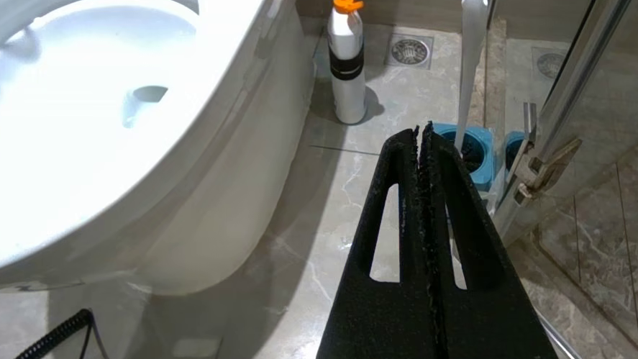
Estimate the true distance between the orange cap near x=346, y=3 and the brush near x=472, y=53. [centimeters] Format: JSON
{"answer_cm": 27.2}

Estimate the true distance between point x=443, y=100 and the bowl near x=53, y=125. [centimeters] Format: JSON
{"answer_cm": 66.2}

Estimate the true distance between point x=321, y=3 and point x=457, y=52. [centimeters] Format: JSON
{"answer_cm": 31.9}

Estimate the true distance between point x=555, y=98 and point x=166, y=219. [centimeters] Format: JSON
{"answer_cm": 40.2}

Estimate the true distance between point x=150, y=93 and point x=53, y=254. [centimeters] Format: JSON
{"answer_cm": 36.5}

At what distance from the camera does the brush near x=472, y=53 appear? [centimeters] Format: JSON
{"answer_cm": 48.8}

